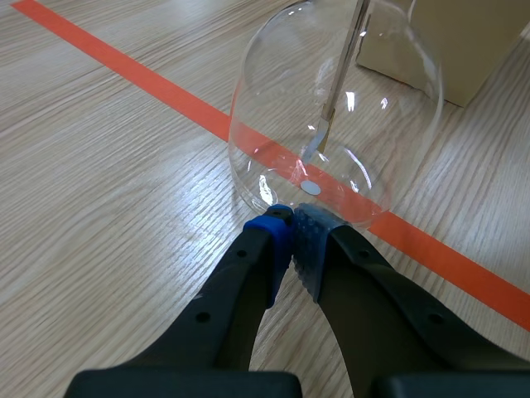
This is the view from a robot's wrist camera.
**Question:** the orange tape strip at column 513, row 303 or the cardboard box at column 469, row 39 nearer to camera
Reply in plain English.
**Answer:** It looks like the orange tape strip is nearer.

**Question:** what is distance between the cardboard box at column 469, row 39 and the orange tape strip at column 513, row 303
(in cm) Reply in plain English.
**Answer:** I get 17 centimetres.

